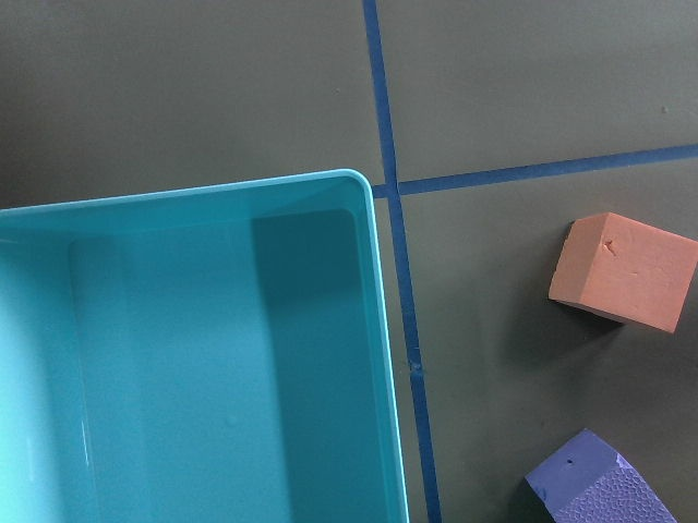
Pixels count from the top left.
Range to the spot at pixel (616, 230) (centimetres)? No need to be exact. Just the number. 32
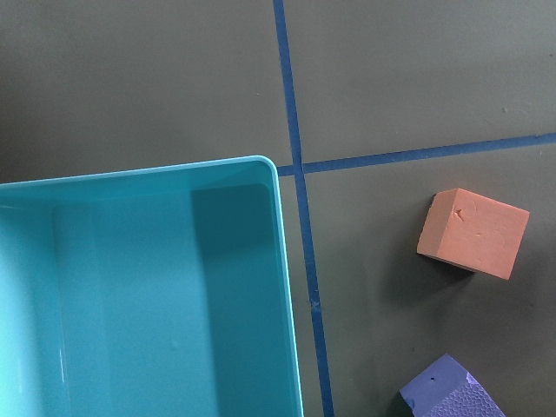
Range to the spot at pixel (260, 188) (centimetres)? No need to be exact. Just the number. 40
